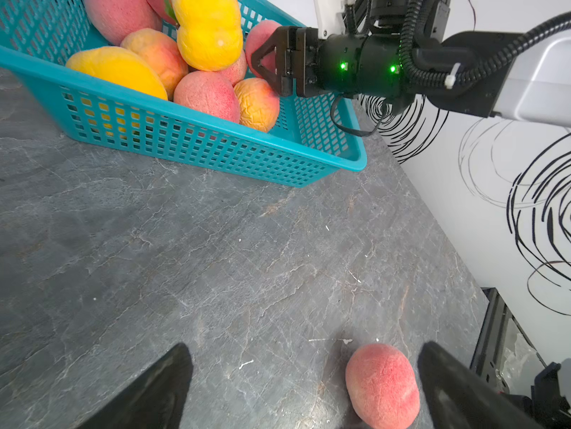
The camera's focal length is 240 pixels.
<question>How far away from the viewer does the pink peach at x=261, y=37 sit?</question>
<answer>Maybe 32.4cm.</answer>
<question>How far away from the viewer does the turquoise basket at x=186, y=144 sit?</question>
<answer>Maybe 26.0cm.</answer>
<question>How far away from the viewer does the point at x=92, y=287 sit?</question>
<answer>Maybe 21.5cm.</answer>
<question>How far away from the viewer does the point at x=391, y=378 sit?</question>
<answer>Maybe 23.4cm.</answer>
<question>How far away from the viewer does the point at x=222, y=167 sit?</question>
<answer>Maybe 30.7cm.</answer>
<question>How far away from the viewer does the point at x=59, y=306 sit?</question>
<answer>Maybe 20.1cm.</answer>
